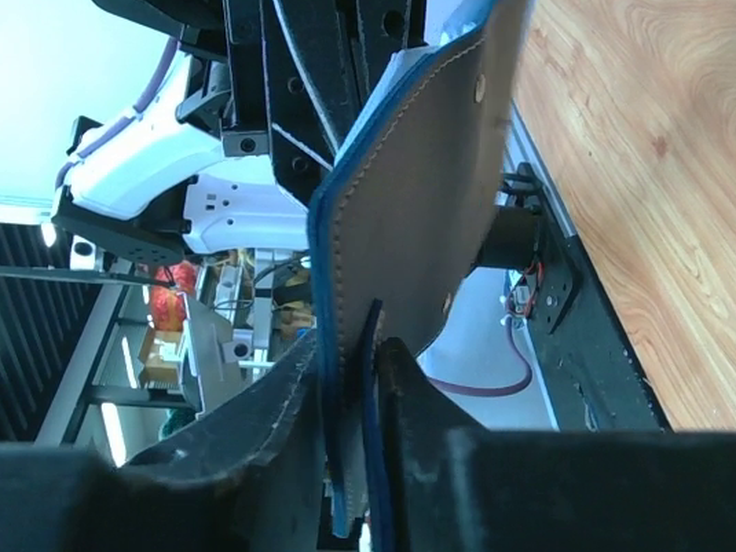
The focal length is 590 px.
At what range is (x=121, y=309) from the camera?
486.1 cm

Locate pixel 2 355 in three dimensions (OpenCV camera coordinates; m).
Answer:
(-2.345, 0.511, 3.798)

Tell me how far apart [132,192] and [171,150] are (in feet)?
0.261

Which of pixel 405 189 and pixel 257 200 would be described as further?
pixel 257 200

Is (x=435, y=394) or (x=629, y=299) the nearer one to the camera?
(x=435, y=394)

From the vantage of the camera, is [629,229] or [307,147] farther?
[629,229]

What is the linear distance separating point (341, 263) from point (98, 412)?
16.576ft

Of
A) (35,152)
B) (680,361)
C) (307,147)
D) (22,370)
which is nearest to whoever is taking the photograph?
(307,147)

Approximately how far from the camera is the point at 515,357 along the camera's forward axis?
62.2 centimetres

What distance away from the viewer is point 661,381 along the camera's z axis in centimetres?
37.8

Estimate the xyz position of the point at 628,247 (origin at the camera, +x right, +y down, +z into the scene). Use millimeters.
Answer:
(192, -21, 431)

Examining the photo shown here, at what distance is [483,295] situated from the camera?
29.58 inches

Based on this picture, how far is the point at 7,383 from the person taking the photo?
12.660 ft

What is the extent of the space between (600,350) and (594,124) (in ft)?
0.625

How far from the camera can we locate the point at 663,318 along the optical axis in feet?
1.252

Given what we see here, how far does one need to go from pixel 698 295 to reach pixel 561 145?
0.828 ft

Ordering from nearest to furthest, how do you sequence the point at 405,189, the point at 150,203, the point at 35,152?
the point at 405,189
the point at 150,203
the point at 35,152

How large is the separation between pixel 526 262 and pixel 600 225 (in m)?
0.110

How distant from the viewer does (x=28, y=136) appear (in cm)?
83.3

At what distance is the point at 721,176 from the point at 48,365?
4.753m

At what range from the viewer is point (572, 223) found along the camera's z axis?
528mm

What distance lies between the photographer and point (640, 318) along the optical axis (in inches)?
16.06

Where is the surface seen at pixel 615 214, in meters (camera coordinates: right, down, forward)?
(0.192, -0.048, 0.453)
